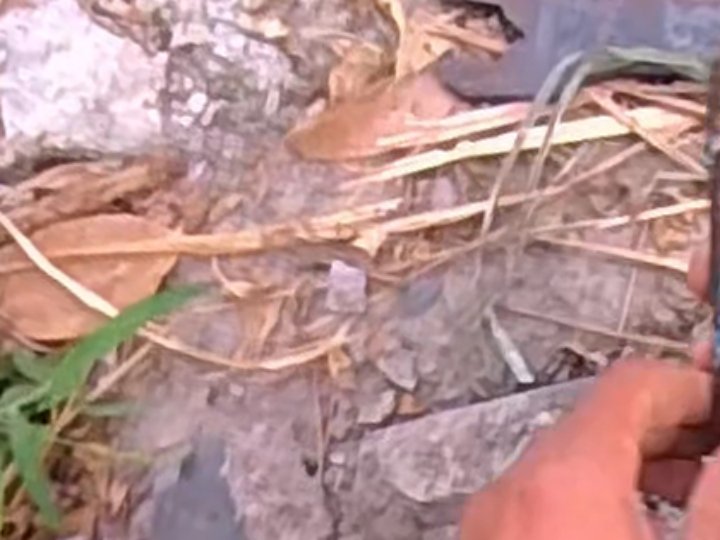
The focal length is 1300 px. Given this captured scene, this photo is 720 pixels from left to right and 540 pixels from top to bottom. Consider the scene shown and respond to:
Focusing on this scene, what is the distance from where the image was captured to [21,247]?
0.63 m

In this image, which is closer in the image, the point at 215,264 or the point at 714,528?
the point at 714,528

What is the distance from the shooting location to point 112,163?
24.76 inches

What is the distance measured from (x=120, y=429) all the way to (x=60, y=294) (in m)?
0.07

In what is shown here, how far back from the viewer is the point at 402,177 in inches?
23.24

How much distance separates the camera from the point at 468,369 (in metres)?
0.58

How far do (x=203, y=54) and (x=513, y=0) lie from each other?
142mm

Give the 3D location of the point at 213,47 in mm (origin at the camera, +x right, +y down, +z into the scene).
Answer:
(-64, -99, 609)

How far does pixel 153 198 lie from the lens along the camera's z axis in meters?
0.63

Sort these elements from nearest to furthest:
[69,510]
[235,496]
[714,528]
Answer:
[714,528]
[235,496]
[69,510]

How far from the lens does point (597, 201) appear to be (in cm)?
57.2

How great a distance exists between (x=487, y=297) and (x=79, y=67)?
0.703ft

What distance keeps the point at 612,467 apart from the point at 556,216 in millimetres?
279

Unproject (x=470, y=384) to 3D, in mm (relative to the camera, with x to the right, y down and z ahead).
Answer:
(49, 51, 581)

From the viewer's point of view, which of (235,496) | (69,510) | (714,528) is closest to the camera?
(714,528)

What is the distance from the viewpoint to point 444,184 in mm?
587

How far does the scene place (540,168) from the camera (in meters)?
0.57

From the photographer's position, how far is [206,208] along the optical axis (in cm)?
61.7

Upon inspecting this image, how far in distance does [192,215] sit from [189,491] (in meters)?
0.13

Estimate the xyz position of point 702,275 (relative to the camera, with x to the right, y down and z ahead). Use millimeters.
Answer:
(94, 1, 352)

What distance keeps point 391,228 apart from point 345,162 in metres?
0.04
